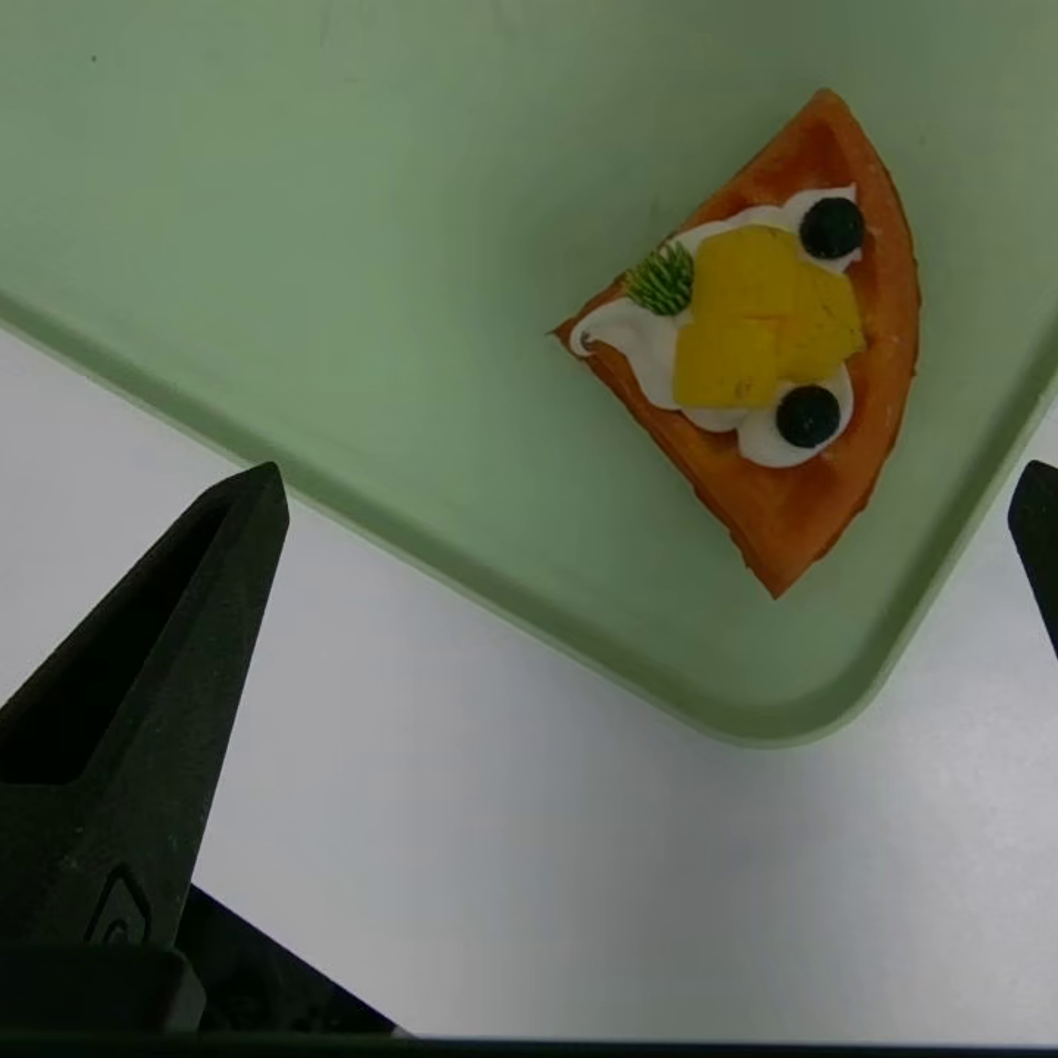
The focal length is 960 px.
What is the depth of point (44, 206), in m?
0.302
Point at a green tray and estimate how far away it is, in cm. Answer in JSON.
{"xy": [284, 200], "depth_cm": 28.0}
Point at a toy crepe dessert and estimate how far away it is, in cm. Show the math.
Pixel: (748, 340)
Opposite edges: (671, 459), (912, 241)
Size in the image = √((912 − 671)² + (459 − 241)²) = 325 px
Physical size ≈ 7.1 cm
Distance = focal length × physical size ÷ size in the image = 960 × 7.1 ÷ 325 = 21.0 cm
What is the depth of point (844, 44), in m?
0.236
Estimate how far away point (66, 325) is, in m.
0.305
